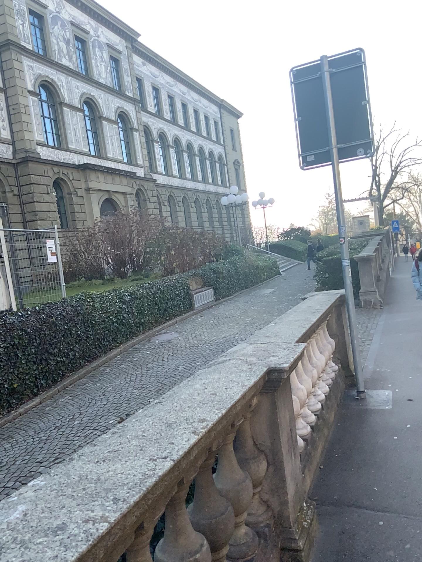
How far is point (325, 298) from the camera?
4.23 metres

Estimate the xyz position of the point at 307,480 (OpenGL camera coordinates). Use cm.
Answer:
(62, -131, -297)

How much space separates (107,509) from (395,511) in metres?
2.33

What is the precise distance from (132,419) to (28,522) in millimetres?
586

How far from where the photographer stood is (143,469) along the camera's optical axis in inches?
45.9

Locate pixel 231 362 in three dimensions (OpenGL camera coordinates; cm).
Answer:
(10, -42, -222)

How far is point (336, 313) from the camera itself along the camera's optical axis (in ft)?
15.7

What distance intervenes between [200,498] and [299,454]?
1372 millimetres

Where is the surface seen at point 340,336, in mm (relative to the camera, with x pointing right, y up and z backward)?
(1371, -641, -4891)

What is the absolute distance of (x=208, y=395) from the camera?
1.77m

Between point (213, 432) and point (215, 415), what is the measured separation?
0.15 m

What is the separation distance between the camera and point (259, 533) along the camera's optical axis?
219cm

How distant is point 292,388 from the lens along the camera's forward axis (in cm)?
269

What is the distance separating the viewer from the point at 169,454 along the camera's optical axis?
1.26 m

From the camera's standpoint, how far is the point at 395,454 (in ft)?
11.3

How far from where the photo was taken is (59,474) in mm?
1172
